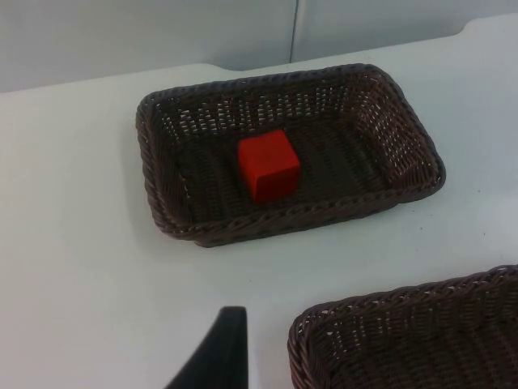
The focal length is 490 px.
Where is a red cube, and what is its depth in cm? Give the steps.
Location: (269, 161)
Edge pixels: (261, 136), (278, 198)
Size in the image = sqrt((278 - 261)**2 + (198 - 136)**2) = 64 px
Real size ~ 6.8 cm
Distance = focal length * real size / size in the image = 490 * 6.8 / 64 = 52.1 cm
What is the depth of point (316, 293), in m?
0.489
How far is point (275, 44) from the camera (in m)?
0.691
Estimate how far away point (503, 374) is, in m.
0.439
